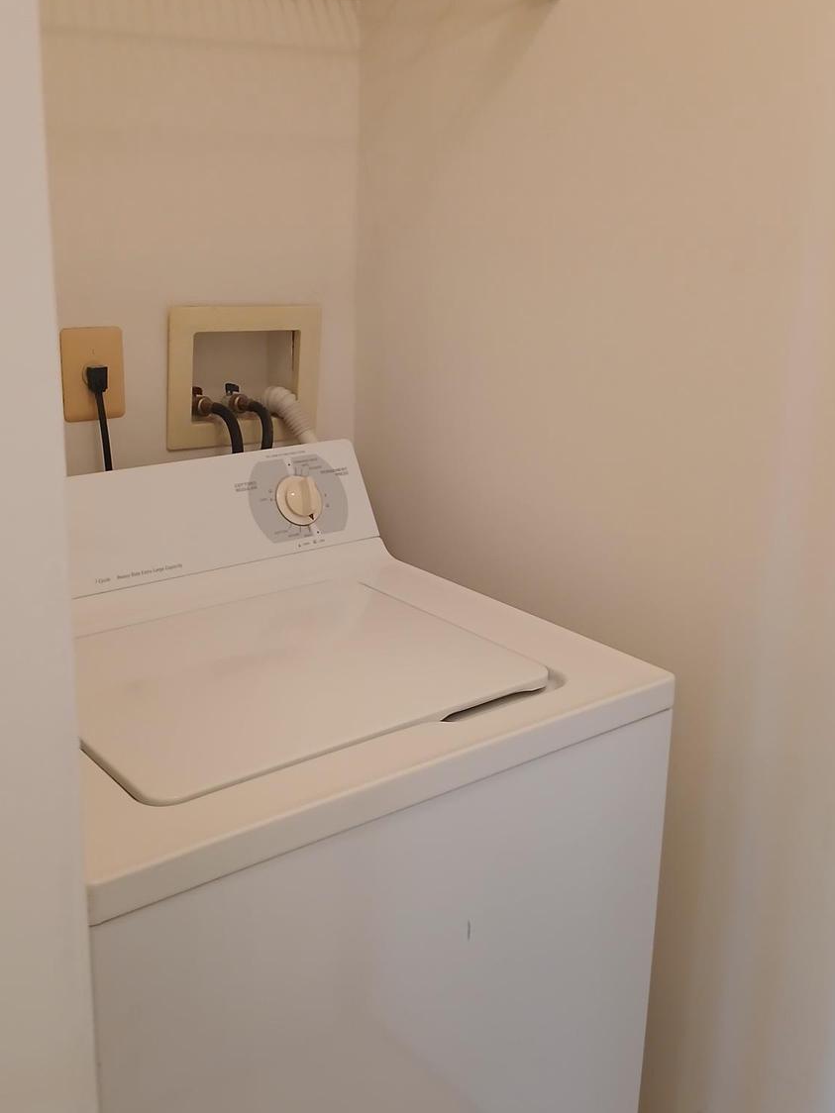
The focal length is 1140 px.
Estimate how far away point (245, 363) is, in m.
1.69
